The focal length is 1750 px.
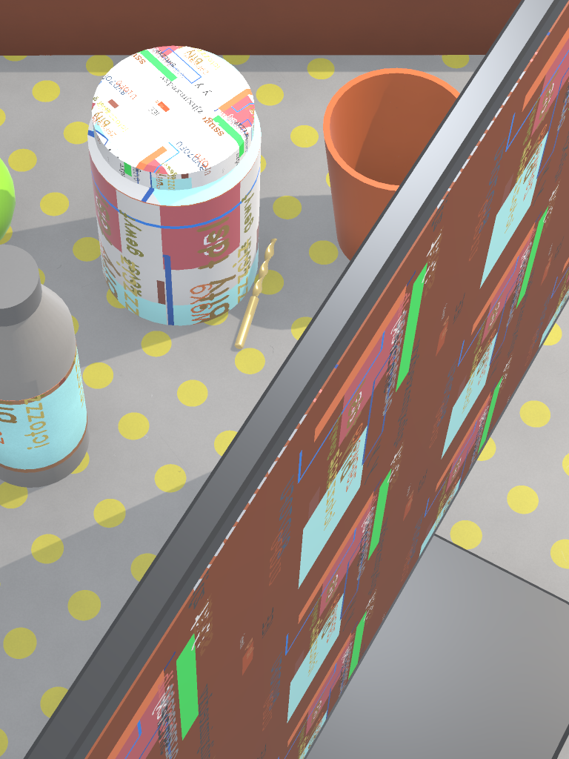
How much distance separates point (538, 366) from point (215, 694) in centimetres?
43.1

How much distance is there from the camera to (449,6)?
88.3cm

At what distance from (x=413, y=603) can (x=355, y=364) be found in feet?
1.221

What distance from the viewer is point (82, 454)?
78.9 centimetres

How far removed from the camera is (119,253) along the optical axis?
787mm

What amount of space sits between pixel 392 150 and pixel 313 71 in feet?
0.297

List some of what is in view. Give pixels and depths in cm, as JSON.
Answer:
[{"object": "jar", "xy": [176, 184], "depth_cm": 73.0}]

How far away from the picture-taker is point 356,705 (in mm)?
727

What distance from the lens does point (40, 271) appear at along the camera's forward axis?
0.842 meters

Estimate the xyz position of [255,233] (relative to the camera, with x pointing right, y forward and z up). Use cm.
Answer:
(-1.3, 80.3, 6.7)

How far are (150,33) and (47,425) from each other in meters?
0.252

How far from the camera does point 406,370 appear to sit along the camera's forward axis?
0.459 metres

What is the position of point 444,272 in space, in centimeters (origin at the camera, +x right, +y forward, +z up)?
(4.0, 44.4, 2.7)

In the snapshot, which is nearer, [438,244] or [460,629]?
[438,244]

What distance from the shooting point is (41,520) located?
77.7 centimetres

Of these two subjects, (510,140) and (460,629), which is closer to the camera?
(510,140)

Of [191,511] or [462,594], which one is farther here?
[462,594]

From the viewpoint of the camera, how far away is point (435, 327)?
18.49 inches
